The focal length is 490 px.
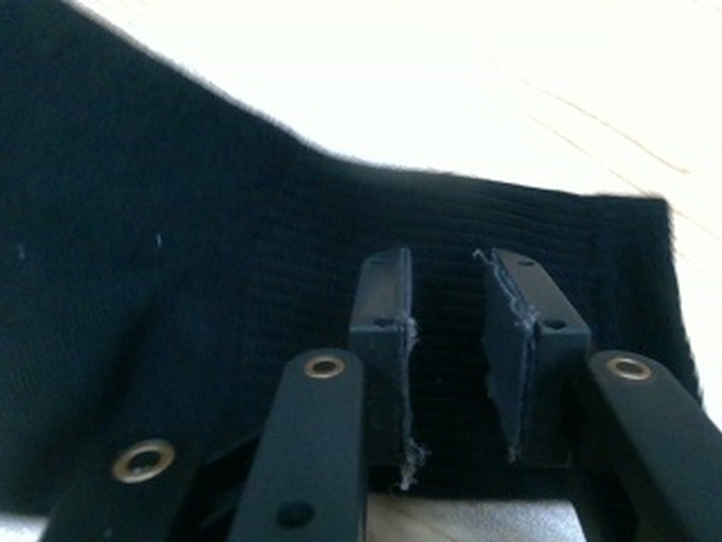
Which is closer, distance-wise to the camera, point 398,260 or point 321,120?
point 398,260

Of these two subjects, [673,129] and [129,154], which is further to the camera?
[673,129]

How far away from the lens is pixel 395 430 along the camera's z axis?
0.073 meters

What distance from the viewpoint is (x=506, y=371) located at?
0.262ft

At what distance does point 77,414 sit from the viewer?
8.7 cm

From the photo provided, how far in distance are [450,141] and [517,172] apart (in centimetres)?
2.1

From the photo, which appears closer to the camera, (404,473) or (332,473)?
(332,473)

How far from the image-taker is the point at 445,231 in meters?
0.105

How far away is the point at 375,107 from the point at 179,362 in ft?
0.295

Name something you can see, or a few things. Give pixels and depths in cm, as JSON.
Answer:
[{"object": "cuff", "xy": [551, 242], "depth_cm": 11.0}]

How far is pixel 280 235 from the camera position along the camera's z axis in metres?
0.102

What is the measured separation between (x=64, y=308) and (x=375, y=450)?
6.4 cm

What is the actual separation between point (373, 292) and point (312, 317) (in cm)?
1.9

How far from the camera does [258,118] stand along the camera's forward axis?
12.8cm

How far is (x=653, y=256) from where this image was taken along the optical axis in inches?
4.39

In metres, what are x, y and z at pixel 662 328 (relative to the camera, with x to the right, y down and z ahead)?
(0.064, 0.012, 0.099)

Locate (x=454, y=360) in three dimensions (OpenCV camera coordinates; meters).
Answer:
(0.018, 0.017, 0.093)

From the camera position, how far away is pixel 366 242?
105 millimetres
